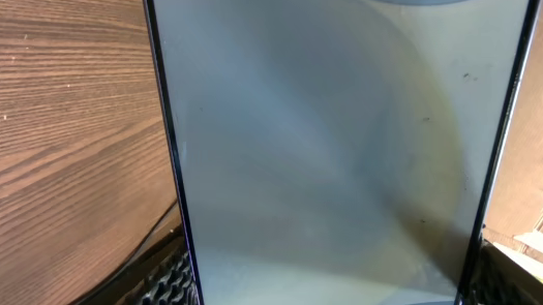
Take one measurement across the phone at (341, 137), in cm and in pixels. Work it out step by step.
Actual size: about 7.6 cm
Edges: (168, 137), (503, 137)
Size in the image = 503 - 168 = 335 px
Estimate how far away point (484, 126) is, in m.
0.074
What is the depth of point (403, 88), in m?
0.071
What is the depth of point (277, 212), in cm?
8.4
